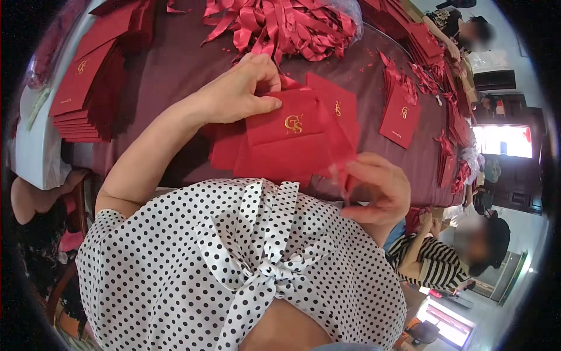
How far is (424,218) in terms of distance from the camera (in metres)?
0.624

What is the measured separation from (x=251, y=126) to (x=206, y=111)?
0.078 meters

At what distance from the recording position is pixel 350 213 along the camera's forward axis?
174mm

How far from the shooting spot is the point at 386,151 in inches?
15.49

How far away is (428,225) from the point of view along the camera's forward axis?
1.978 feet

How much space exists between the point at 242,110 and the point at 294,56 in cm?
22.0

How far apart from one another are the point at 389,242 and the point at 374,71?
806mm

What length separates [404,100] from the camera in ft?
1.133

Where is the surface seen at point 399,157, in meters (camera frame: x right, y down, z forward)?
(0.328, -0.048, 0.414)

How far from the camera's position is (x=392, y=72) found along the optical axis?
1.149 feet

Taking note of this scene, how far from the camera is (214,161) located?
24.9cm

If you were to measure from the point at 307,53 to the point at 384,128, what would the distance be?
9.73 inches

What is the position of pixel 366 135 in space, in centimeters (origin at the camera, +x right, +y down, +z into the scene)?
(19.4, -8.9, 36.4)

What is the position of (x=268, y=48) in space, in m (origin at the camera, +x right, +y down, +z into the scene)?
(-0.021, -0.219, 0.255)

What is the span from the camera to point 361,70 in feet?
1.162

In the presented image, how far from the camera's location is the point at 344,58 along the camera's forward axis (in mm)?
339
